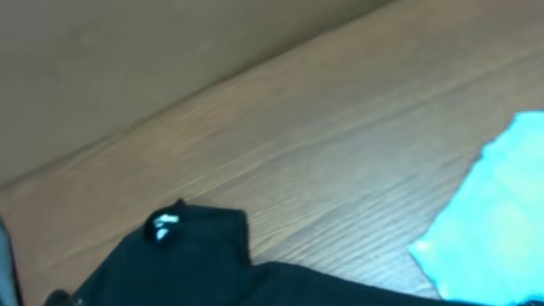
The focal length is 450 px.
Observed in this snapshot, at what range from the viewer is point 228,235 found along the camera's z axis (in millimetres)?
582

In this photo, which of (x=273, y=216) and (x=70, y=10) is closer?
(x=70, y=10)

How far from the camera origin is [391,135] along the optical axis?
1.846 feet

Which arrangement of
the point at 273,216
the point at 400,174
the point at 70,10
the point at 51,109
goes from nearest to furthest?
the point at 70,10 → the point at 400,174 → the point at 273,216 → the point at 51,109

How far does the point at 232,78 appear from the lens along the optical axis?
2.240ft

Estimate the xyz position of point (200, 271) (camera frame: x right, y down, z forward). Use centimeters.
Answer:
(-9.0, 15.2, 57.6)

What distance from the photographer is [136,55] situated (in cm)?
57.8

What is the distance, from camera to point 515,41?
0.55 m

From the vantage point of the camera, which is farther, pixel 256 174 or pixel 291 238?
pixel 256 174

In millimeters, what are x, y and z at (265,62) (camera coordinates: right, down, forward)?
(-9, -136, 675)

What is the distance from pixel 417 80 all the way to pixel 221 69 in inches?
11.06

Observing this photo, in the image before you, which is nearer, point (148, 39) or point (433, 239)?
point (433, 239)

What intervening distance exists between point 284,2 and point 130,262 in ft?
1.32

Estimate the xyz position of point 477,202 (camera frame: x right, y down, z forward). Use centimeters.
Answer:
(23.7, 5.7, 49.5)

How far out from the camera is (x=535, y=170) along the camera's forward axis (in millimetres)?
483

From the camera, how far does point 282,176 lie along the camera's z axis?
1.942ft

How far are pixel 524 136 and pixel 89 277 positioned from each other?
0.59 meters

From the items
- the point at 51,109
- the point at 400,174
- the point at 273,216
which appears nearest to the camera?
the point at 400,174

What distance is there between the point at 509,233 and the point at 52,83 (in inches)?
22.44

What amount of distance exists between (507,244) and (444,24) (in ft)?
1.01

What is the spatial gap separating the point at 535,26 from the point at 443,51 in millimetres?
118

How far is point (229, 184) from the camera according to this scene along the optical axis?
0.61m

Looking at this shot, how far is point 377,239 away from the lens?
51.9 centimetres
